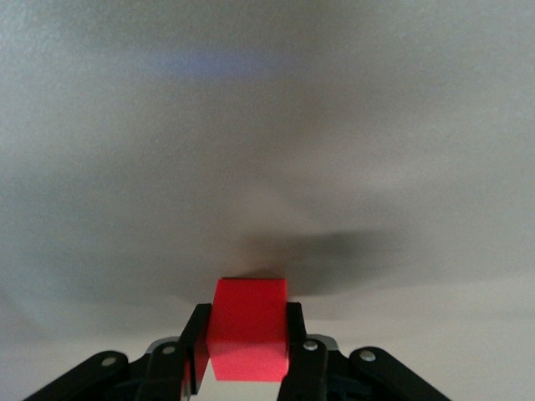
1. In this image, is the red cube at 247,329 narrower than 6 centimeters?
Yes
